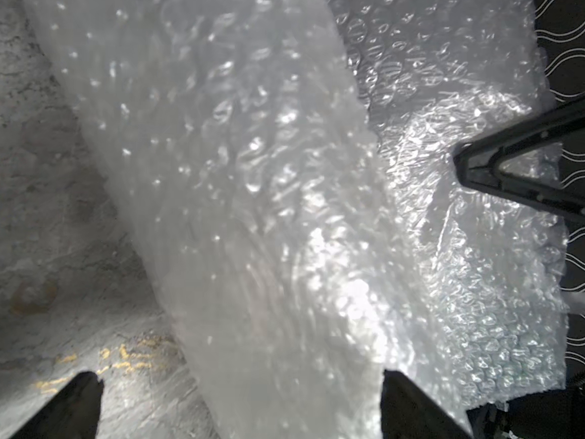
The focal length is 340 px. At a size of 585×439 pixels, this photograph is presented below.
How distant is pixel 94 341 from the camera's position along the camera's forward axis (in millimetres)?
121

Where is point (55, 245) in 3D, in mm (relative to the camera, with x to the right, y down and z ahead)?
(-86, 9, 112)

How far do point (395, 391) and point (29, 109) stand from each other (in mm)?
143

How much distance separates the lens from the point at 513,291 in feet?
0.675

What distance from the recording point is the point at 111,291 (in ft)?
0.412

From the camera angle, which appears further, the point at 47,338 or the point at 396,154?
the point at 396,154

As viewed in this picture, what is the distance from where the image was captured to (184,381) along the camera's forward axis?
0.148 metres

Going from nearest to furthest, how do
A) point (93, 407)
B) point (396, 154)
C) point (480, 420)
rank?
point (93, 407)
point (396, 154)
point (480, 420)

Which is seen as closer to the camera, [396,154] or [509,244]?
[396,154]

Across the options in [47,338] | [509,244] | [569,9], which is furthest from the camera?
[569,9]

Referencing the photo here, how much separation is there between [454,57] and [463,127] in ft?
0.108

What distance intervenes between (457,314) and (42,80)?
220 mm

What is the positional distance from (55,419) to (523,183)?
0.678 ft

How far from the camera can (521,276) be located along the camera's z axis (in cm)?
20.5

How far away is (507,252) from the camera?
20.1 cm

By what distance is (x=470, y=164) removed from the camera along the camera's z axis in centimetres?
18.5

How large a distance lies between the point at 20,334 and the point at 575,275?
73.5cm

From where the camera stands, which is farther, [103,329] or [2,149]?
[103,329]

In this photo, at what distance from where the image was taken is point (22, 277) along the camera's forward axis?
0.104 m

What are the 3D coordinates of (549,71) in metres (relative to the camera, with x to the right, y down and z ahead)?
(0.382, -0.210, 0.565)

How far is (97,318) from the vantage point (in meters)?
0.122

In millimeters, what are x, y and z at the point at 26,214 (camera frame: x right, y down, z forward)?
(-92, -2, 105)

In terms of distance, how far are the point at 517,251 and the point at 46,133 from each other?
23.0 cm
